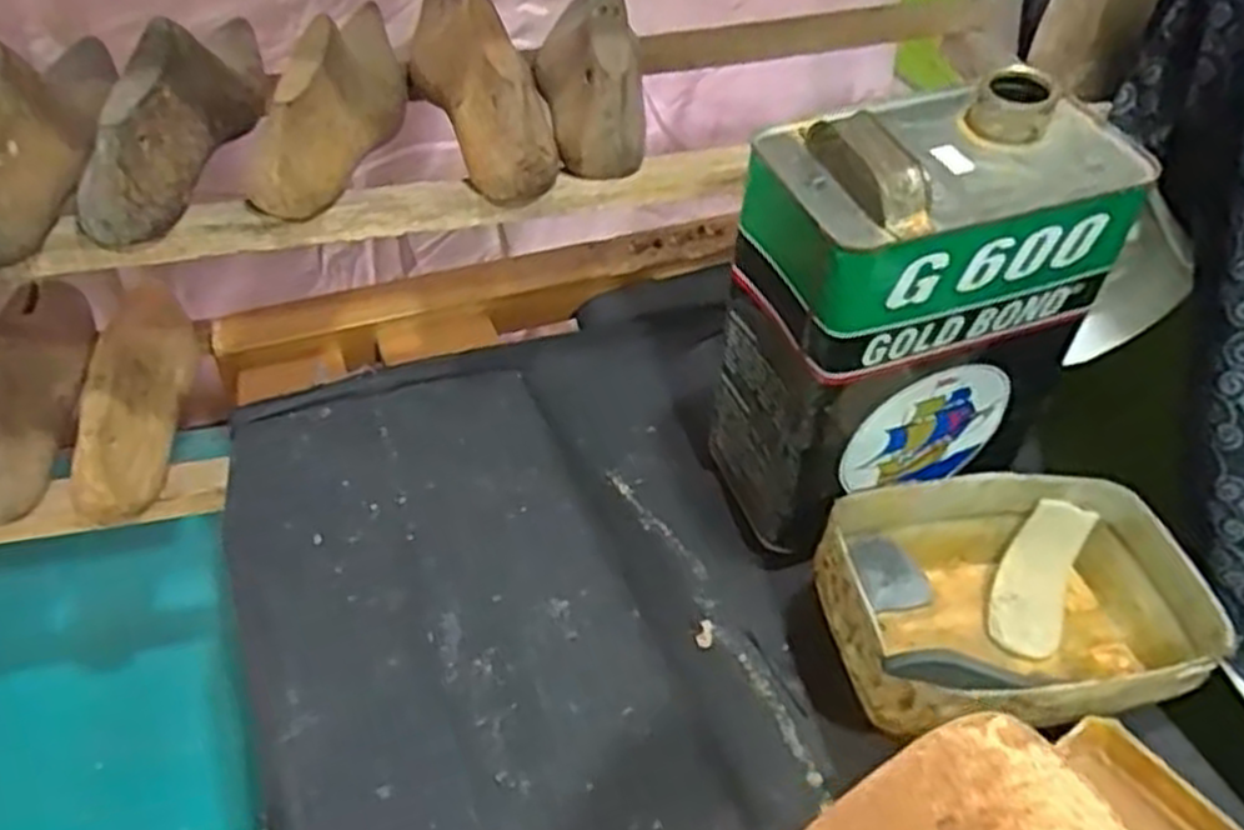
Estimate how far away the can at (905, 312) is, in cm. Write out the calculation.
Opposite edges: (806, 121), (806, 555)
Physical size: about 24.4 cm
Size in the image = 555 - 121 = 434 px
Focal length: about 970 px
Depth = focal length * physical size / size in the image = 970 * 24.4 / 434 = 54.5 cm
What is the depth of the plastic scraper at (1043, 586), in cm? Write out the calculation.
Opposite edges: (1061, 500), (1013, 654)
Physical size: about 9.1 cm
Size in the image = sqrt((1061 - 1013)^2 + (654 - 500)^2) = 161 px
Depth = focal length * physical size / size in the image = 970 * 9.1 / 161 = 54.8 cm
